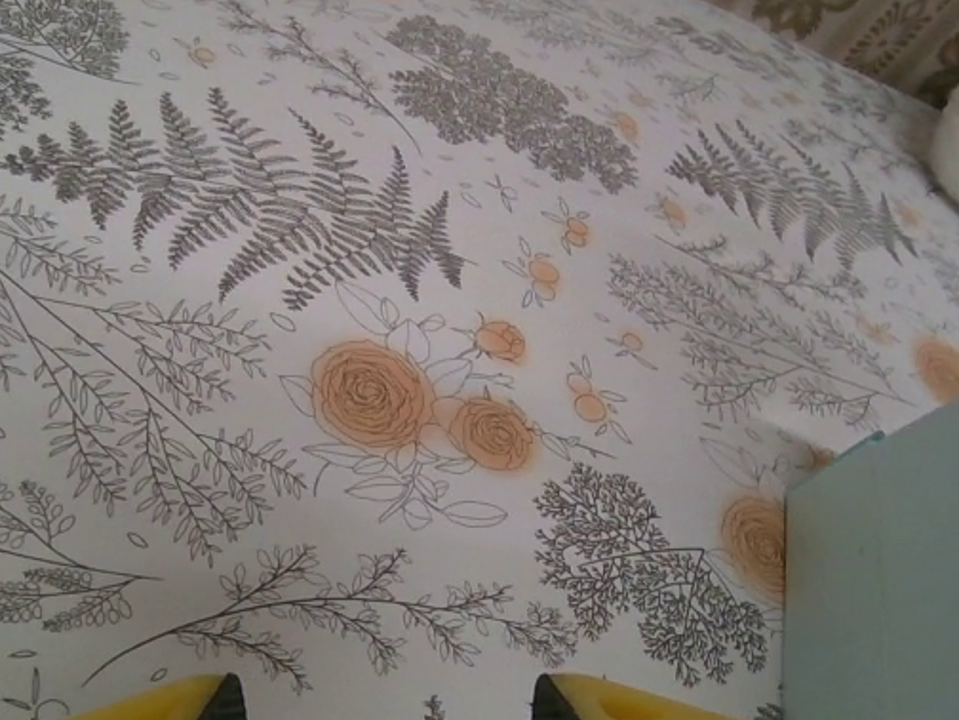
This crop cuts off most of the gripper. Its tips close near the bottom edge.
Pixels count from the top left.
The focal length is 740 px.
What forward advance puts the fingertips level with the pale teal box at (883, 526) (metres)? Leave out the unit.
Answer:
0.103
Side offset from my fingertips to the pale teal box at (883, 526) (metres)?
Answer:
right: 0.138
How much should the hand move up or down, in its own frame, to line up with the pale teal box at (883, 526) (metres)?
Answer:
down: 0.039
